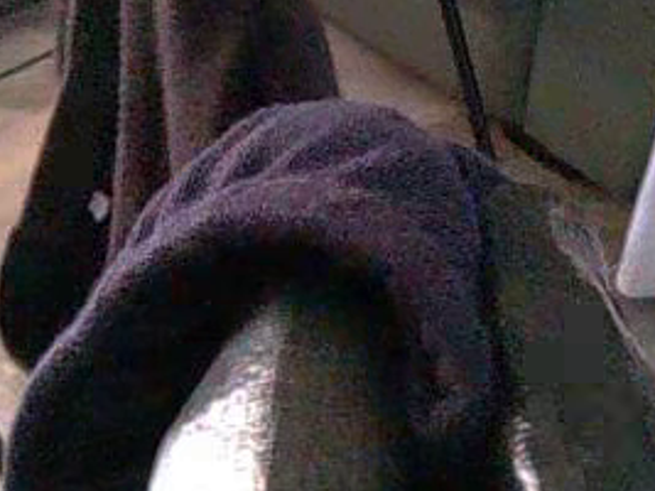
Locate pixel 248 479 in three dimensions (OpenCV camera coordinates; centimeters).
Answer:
(-0.4, 1.3, 5.7)

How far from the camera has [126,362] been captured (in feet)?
0.246

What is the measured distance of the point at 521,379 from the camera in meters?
0.063

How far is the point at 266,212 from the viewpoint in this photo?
6.7 cm

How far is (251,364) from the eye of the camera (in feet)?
0.205

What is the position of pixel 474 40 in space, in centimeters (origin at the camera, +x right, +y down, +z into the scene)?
(14.7, -20.3, 97.0)

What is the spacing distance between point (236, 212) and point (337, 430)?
0.018m

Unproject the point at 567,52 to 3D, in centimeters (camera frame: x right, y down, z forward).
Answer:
(22.7, -18.1, 91.8)

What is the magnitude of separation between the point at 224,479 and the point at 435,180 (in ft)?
0.101

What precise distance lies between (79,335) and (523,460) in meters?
0.034

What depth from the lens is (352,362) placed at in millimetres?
62

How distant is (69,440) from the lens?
0.079m

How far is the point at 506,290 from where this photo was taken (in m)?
0.070

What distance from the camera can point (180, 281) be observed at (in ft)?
0.232

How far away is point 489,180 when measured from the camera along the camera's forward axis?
84mm
